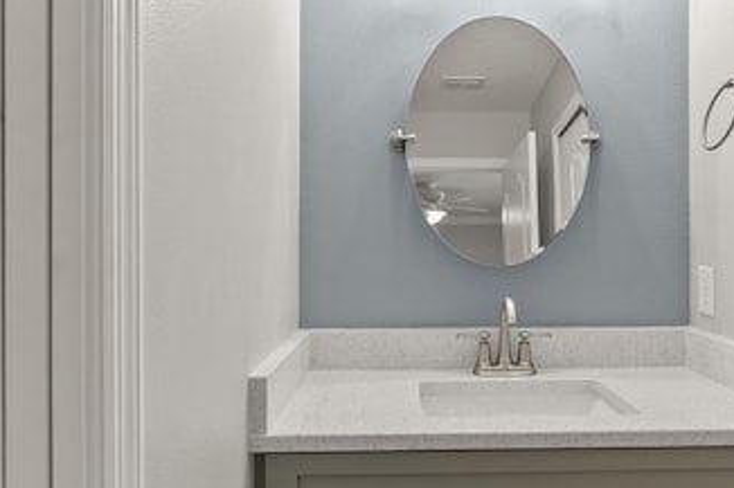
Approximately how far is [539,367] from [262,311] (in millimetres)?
845

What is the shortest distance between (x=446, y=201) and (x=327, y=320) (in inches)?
17.2

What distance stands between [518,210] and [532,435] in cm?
82

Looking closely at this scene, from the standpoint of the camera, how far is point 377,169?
7.46 feet

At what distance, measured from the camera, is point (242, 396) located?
59.2 inches

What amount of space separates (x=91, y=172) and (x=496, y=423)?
1062 millimetres

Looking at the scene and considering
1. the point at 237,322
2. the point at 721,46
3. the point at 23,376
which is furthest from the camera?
the point at 721,46

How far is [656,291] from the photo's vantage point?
88.8 inches

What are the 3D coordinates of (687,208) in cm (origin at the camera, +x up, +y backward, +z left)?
(10, -225, -85)

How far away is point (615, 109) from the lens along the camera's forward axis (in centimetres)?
225

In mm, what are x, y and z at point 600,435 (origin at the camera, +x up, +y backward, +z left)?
(-347, -1556, -424)

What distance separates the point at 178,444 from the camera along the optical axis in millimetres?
1103

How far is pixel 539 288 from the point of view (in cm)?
227

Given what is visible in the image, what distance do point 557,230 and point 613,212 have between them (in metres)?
0.16

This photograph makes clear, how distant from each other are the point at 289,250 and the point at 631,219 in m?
0.90

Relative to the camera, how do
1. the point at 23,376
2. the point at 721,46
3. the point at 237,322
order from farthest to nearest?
1. the point at 721,46
2. the point at 237,322
3. the point at 23,376

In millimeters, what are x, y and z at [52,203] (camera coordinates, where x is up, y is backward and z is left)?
(38, -833, 289)

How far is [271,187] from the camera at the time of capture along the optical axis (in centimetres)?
183

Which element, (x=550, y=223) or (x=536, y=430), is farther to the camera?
(x=550, y=223)

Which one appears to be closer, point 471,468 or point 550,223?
point 471,468

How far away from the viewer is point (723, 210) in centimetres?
200

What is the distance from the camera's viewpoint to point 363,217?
7.45ft
